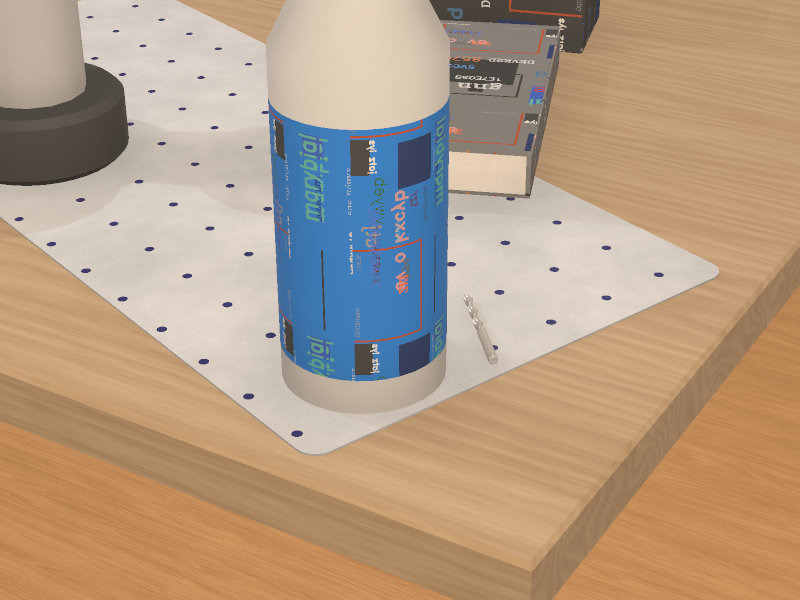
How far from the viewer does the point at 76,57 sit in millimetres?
782

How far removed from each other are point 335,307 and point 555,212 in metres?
0.20

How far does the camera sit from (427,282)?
0.59 m

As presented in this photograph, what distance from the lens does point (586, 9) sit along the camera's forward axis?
0.93 m

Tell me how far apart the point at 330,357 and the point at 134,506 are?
139.0 cm

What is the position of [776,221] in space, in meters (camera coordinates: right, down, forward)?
(0.179, -0.037, 0.744)

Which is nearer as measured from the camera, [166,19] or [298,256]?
[298,256]

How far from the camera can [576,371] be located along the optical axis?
630 mm

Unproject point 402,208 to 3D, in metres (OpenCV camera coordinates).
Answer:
(0.001, -0.033, 0.563)

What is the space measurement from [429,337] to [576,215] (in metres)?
0.17

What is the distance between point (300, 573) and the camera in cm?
181.8

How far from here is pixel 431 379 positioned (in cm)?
61.2

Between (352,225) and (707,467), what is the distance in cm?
150.8

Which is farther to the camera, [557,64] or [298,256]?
[557,64]

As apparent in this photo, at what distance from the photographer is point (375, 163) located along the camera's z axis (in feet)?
1.81

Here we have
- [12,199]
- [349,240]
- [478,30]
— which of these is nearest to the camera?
[349,240]

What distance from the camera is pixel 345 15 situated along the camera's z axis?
53.3 centimetres

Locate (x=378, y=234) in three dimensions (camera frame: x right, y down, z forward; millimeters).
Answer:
(-8, -24, 565)

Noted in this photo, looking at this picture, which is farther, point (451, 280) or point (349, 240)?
point (451, 280)

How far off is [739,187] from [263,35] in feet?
1.09

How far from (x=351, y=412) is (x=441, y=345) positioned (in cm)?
4.4

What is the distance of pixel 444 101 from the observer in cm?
56.2

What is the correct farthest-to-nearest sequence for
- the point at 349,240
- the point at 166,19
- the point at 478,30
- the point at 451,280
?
the point at 166,19 > the point at 478,30 > the point at 451,280 > the point at 349,240
